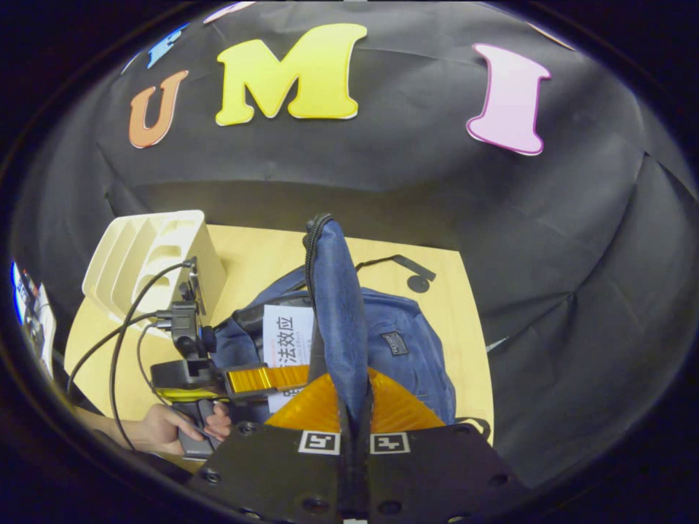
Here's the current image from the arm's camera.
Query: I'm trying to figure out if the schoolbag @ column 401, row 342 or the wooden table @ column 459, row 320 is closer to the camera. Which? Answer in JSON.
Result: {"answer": "schoolbag"}
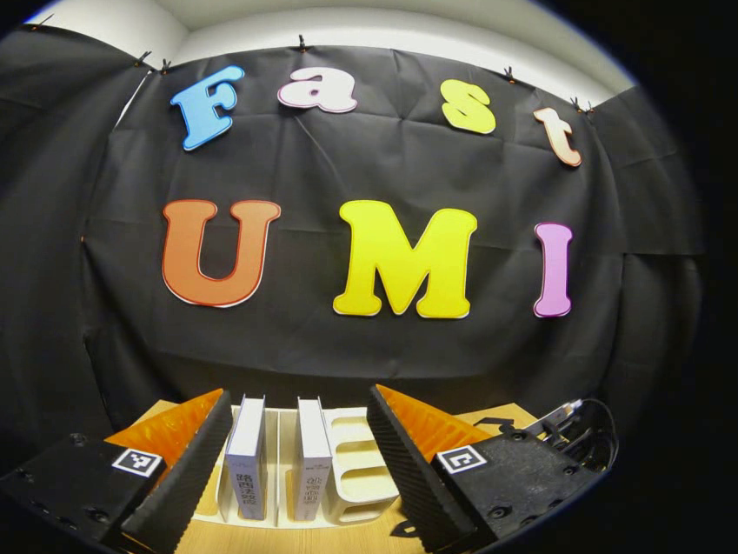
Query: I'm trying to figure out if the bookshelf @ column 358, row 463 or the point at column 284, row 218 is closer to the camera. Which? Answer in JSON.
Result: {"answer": "bookshelf @ column 358, row 463"}
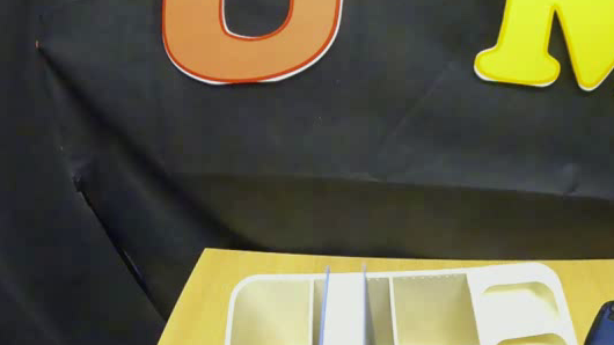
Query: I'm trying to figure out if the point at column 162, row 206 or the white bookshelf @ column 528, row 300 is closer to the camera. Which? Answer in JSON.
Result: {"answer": "white bookshelf @ column 528, row 300"}
